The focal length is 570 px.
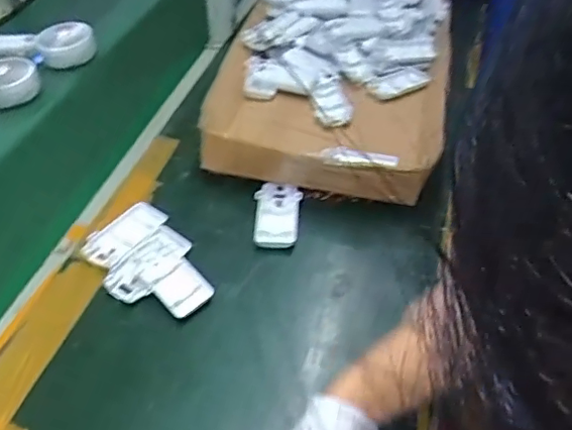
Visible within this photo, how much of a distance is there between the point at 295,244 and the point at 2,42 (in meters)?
0.619

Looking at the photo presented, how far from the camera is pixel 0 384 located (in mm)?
537

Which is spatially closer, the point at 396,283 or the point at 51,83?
the point at 396,283

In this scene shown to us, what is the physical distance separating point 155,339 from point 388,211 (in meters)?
0.302

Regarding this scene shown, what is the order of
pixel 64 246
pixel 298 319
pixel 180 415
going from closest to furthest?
1. pixel 180 415
2. pixel 298 319
3. pixel 64 246

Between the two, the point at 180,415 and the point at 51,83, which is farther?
the point at 51,83

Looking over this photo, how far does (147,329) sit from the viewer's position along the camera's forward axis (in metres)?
0.567

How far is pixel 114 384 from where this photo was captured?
0.527 metres

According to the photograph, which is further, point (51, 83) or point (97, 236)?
point (51, 83)

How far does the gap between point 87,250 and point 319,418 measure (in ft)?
1.100

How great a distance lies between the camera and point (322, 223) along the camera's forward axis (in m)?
0.680

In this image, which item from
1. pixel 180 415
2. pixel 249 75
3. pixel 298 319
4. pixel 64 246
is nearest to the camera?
pixel 180 415

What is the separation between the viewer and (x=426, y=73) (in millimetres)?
878

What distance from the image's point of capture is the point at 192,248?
2.078ft

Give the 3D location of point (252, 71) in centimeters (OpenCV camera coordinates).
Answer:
(-5.0, -21.5, 85.3)

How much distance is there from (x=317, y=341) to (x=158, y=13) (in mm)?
715

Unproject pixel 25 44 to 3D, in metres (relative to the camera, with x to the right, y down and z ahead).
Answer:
(-0.417, -0.272, 0.911)

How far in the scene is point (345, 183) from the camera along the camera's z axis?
2.178 feet

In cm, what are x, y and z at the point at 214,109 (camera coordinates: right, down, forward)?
(-9.2, -13.5, 73.0)

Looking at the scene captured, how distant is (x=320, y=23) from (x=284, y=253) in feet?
1.505

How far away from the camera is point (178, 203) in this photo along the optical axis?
2.244ft

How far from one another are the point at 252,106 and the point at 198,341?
1.225ft

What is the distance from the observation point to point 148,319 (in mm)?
574
